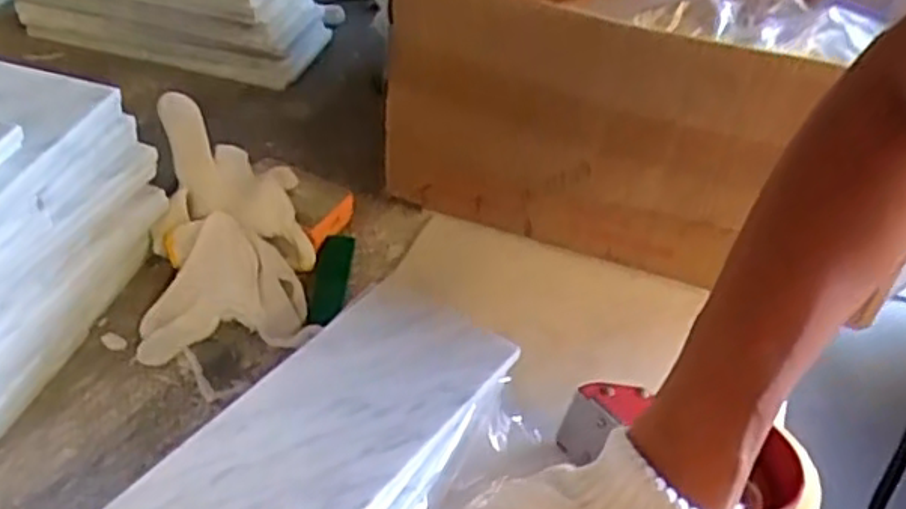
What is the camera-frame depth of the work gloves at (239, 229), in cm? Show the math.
Edges: (176, 91), (153, 366)
Actual size parallel to the image plane ≈ 20.6 cm
Size in pixels = √((176 - 153)² + (366 - 91)²) = 276 px
Focal length ≈ 860 px
Depth = focal length · actual size / size in pixels = 860 · 20.6 / 276 = 64.2 cm
